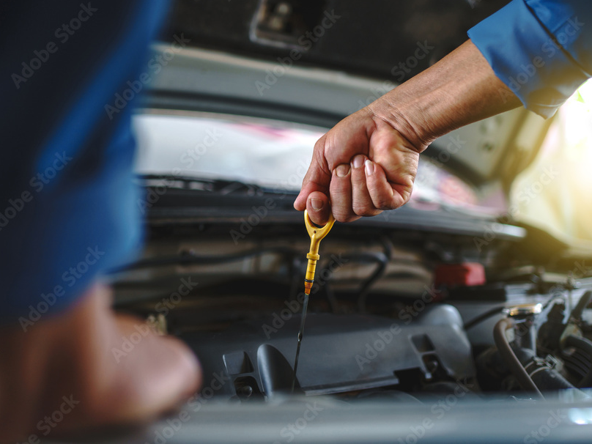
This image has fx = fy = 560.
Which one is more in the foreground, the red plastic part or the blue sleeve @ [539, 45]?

blue sleeve

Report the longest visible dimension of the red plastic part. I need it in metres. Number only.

0.096

